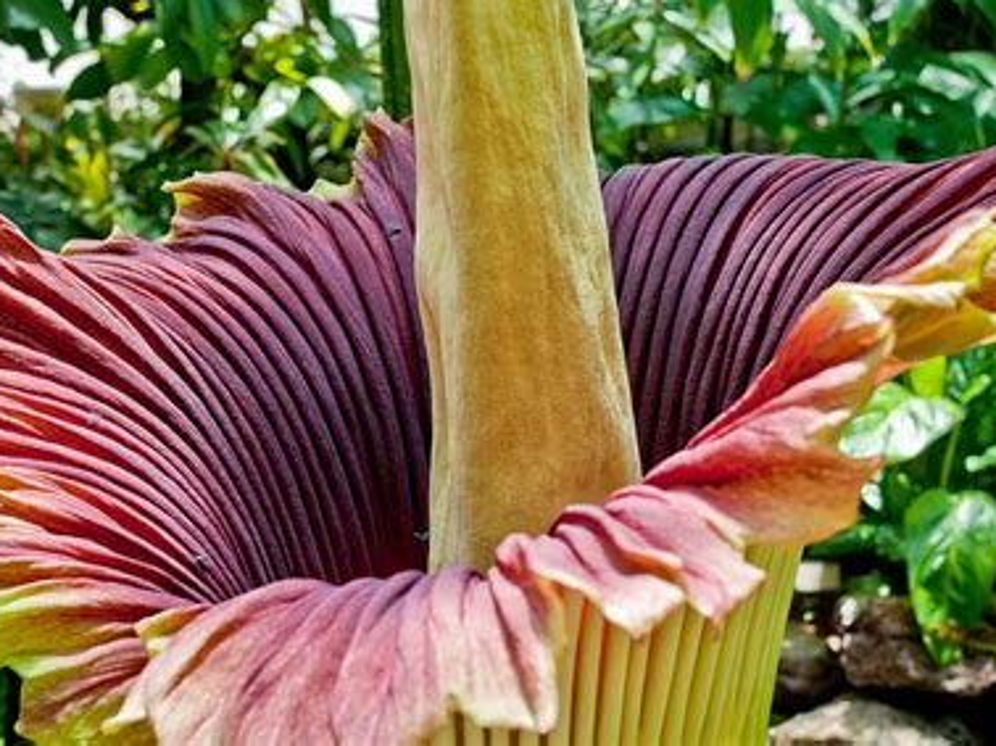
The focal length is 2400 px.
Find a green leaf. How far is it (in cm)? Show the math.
Location: (899, 425)
Edges: (841, 438), (960, 409)
Apparent span = √((960 − 841)² + (438 − 409)²) = 122 px
Physical span ≈ 20.4 cm
Depth = focal length × physical span / apparent span = 2400 × 20.4 / 122 = 401.3 cm
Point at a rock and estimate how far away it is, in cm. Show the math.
Location: (804, 670)
Edges: (802, 707), (807, 628)
Apparent span = √((807 − 802)² + (707 − 628)²) = 79 px
Physical span ≈ 13.7 cm
Depth = focal length × physical span / apparent span = 2400 × 13.7 / 79 = 416.2 cm
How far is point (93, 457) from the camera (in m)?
2.16
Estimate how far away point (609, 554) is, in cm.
194.2
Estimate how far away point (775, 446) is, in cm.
194.2
